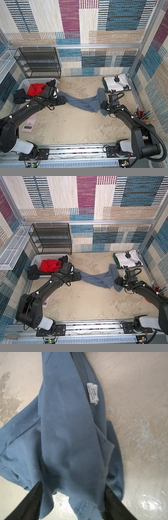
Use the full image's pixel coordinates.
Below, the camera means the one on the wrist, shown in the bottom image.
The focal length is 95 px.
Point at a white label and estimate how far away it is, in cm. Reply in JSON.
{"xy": [93, 393], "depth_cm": 13.2}
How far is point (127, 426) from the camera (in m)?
0.135
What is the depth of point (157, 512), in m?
0.118
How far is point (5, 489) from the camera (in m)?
0.234
